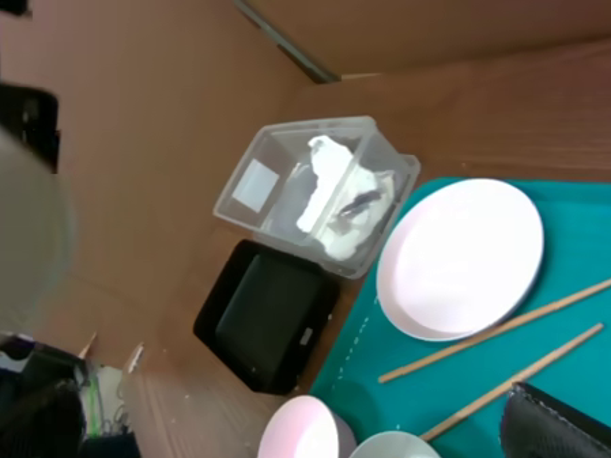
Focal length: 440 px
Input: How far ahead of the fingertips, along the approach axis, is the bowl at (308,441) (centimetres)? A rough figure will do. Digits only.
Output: 28
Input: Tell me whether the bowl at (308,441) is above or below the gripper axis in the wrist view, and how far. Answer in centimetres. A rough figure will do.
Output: down by 33
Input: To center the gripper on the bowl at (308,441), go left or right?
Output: right
